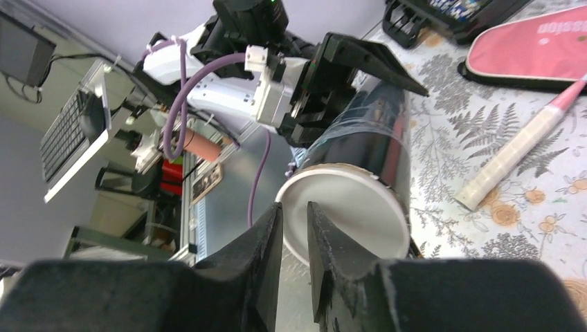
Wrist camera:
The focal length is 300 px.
### How much further from the camera does the surface at 14,173 appear to be than the surface at 129,137? Round it. Say it as you would aloud.
Forty-six centimetres

### Is the surface at 304,246 farther from the camera than the surface at 275,63, or is it the other way around?
The surface at 275,63

### Kindly provide the distance between the white cap at 347,215 and the surface at 14,173. Round it. Say it as you would aloud.
Two hundred thirty-nine centimetres

### If you measured from the camera, would the white cap at 347,215 or the surface at 392,41 be closer?
The white cap at 347,215

